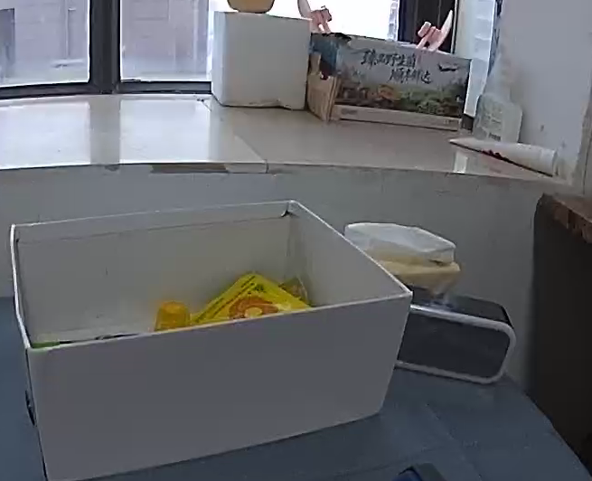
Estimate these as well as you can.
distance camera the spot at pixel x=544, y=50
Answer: 35.3 inches
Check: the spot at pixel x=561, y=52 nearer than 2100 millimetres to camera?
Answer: yes
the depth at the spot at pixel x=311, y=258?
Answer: 21.9 inches
